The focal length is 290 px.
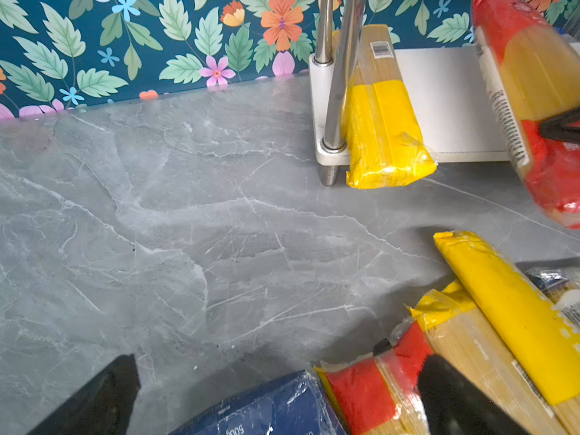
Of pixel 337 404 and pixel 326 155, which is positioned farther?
pixel 326 155

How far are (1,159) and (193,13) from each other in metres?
0.36

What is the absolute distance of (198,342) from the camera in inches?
11.87

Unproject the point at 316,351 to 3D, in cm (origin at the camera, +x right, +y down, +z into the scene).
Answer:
(2.6, 12.5, 29.7)

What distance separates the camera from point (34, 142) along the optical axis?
1.455ft

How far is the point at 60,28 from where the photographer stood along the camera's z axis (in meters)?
0.41

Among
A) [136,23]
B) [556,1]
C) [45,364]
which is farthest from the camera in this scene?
[556,1]

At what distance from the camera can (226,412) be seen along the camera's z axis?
216mm

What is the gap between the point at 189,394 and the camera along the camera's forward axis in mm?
279

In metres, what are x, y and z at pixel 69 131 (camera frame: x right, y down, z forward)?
(-0.354, -0.131, 0.455)

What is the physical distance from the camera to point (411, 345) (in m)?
0.24

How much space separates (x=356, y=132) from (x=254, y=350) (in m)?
0.24

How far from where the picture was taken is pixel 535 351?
9.63 inches

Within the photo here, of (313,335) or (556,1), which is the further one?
(556,1)

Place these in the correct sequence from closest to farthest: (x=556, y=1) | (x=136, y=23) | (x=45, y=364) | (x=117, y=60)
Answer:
(x=45, y=364) → (x=136, y=23) → (x=117, y=60) → (x=556, y=1)

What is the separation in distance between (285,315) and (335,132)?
0.19 metres

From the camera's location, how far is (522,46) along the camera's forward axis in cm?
28.3

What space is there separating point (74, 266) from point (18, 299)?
0.06 metres

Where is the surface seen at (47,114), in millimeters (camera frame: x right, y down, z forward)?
(-411, -164, 476)

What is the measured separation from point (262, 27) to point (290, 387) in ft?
1.59

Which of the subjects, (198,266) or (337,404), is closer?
(337,404)

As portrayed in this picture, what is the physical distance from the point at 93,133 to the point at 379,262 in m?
0.46

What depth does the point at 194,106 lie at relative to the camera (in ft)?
1.57
